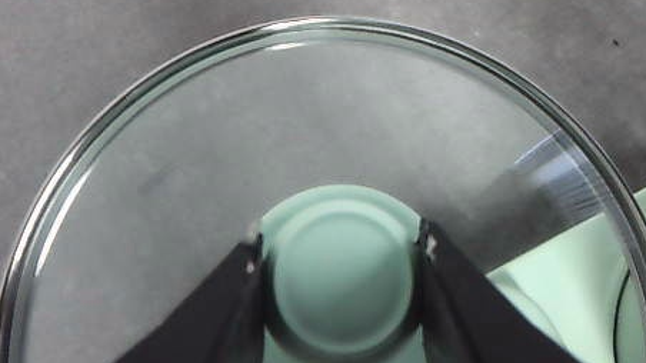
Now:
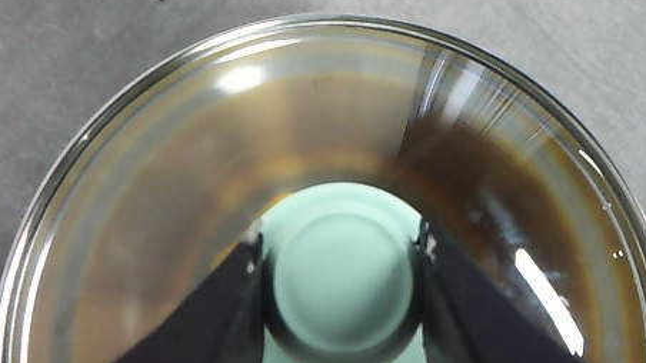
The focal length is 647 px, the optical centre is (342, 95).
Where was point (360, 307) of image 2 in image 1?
moved
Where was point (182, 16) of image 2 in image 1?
[631, 63]
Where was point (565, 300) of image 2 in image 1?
out of view
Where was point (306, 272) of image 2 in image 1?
moved
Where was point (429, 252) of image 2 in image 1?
on the gripper
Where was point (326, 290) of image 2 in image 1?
moved
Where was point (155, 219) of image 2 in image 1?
out of view
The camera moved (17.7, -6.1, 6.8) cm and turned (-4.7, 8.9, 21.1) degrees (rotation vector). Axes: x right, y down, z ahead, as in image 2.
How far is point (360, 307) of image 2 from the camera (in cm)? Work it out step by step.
In image 1: it moved, so can't triangulate
Estimated depth ≈ 11.1 cm
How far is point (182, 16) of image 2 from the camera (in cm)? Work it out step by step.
In image 1: (631, 63)
Lens distortion: small
Corrected for the turn = (631, 63) rotated by (4.7, -8.9, -21.1) degrees = (484, -67)
Parallax in x = 484 - 182 = 302 px
Pixels from centre = 484 - 342 = 142 px
Depth = (focal length × move right - pixels from centre × move ahead) / parallax = (647 × 17.7 - 142 × 6.8) / 302 = (11451.9 - 965.6) / 302 = 10486.3 / 302 = 34.7 cm
